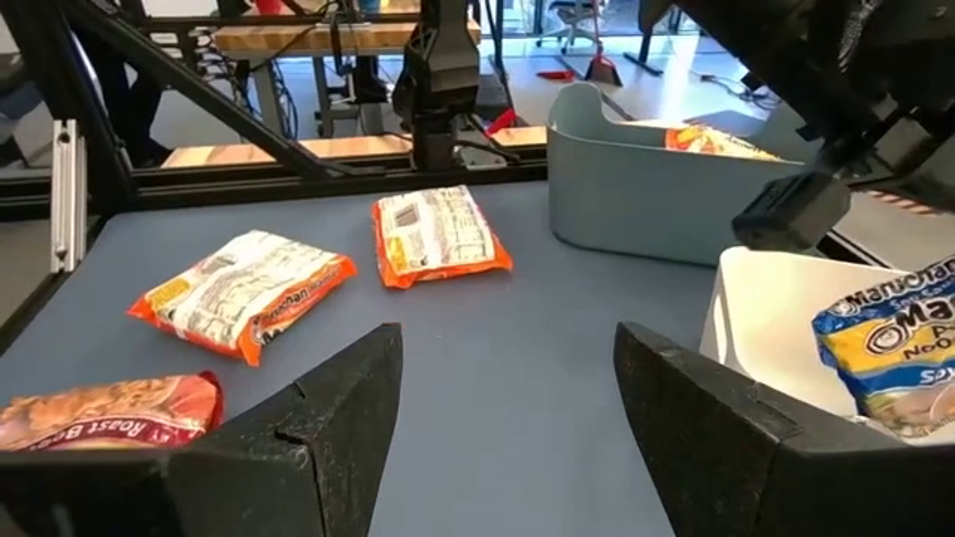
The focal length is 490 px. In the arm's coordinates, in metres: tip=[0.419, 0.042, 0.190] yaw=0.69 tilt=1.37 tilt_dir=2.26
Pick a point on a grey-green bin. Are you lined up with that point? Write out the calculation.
Grey-green bin: pixel (642, 188)
Where the gripper would land if lowered straight down: below the picture
Gap right in the picture ≈ 0.128 m
Gap up in the picture ≈ 0.301 m
Picture right, in the arm's axes = (cos(yaw), sin(yaw)) = (cos(0.69), sin(0.69)) = (0.771, 0.637)
Picture up, in the arm's axes = (-sin(yaw), cos(yaw)) = (-0.637, 0.771)
Move = gap right * picture right + gap up * picture up = 0.128 * (0.771, 0.637) + 0.301 * (-0.637, 0.771) = (-0.093, 0.314) m
Goal = tip + move = (0.419, 0.042) + (-0.093, 0.314) = (0.326, 0.356) m
Length of the move = sqrt((-0.093)^2 + 0.314^2) = 0.327 m
Lined up (within 0.02 m)? 0.327 >= 0.02, so no
